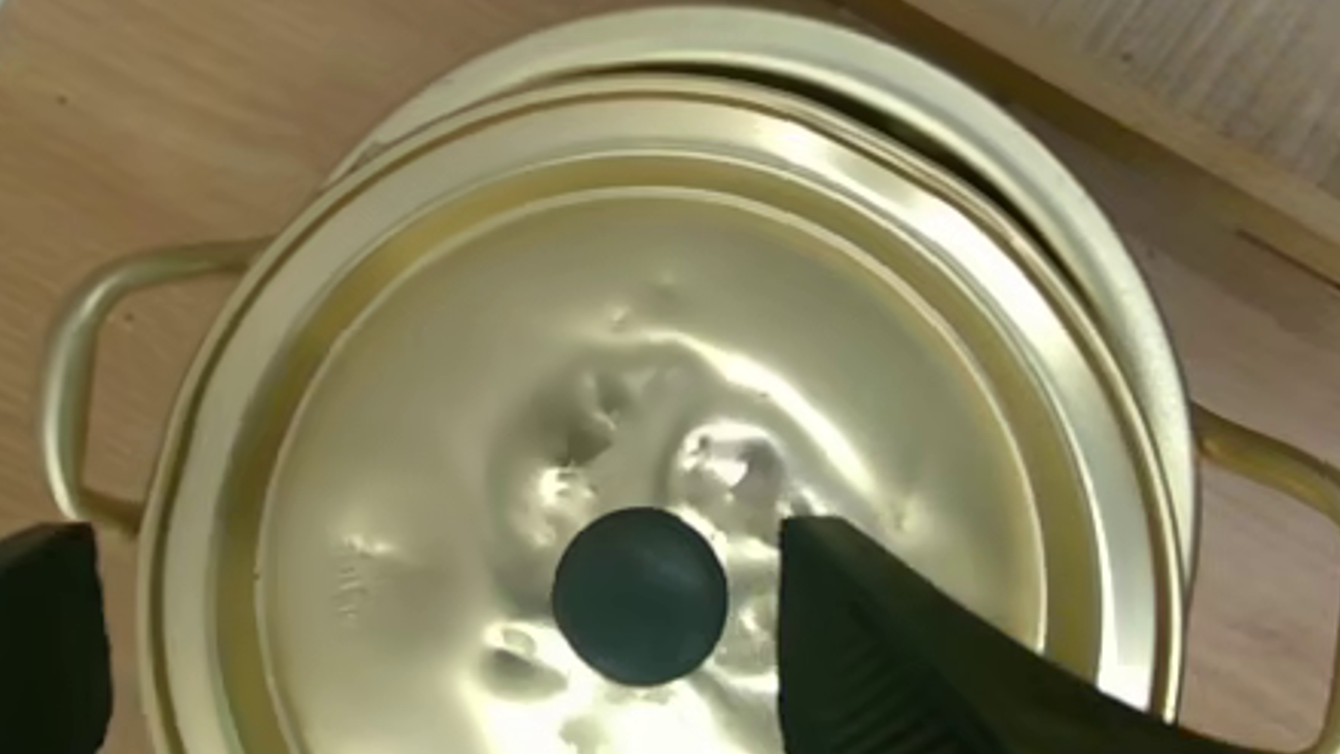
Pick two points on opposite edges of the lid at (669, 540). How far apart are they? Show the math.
True size ≈ 16.8 cm
Edge pixels: (150, 544), (1164, 537)
Size in the image = √((1164 − 150)² + (544 − 537)²) = 1014 px
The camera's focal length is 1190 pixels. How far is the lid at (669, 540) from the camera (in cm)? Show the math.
Depth = focal length × true size / size in the image = 1190 × 16.8 / 1014 = 19.7 cm
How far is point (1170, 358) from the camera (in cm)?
18.9
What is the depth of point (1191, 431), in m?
0.189
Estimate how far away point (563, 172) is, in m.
0.194
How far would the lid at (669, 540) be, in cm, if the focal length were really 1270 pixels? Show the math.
Depth = focal length × true size / size in the image = 1270 × 16.8 / 1014 = 21.0 cm
